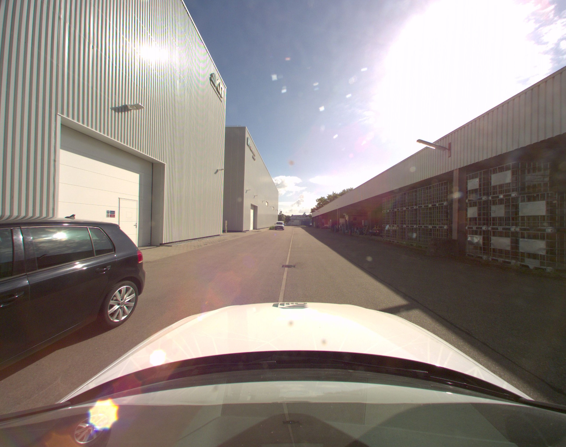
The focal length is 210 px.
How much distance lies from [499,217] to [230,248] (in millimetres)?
11563

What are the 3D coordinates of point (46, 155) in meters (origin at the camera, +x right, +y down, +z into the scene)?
(-6.76, -1.86, 5.96)

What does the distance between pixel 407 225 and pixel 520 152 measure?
6556 mm

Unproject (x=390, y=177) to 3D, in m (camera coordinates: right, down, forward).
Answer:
(7.93, -3.37, 16.20)

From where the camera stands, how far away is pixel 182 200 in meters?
13.2

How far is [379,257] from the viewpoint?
351 inches

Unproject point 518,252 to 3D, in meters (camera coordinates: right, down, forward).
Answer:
(8.75, 1.14, 8.02)

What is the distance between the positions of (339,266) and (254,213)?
112 ft

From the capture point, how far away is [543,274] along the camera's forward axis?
5893 millimetres

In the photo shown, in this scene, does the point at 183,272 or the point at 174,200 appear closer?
the point at 183,272

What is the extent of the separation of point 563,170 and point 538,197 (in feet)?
32.3

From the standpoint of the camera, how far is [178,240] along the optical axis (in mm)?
13102

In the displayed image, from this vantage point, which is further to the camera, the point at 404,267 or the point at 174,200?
the point at 174,200

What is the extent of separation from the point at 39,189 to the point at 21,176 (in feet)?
1.58

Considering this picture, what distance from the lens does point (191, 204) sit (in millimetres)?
14402

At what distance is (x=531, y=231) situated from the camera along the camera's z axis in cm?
799

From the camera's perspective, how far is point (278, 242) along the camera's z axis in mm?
15970

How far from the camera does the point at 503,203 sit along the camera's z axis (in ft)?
24.3

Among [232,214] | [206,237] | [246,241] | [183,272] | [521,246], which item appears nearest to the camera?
[183,272]

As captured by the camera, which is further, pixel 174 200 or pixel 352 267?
pixel 174 200

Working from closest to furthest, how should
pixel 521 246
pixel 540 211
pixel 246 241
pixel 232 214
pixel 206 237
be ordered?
1. pixel 521 246
2. pixel 540 211
3. pixel 246 241
4. pixel 206 237
5. pixel 232 214

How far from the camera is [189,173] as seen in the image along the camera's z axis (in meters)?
14.1

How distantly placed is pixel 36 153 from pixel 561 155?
2173 centimetres
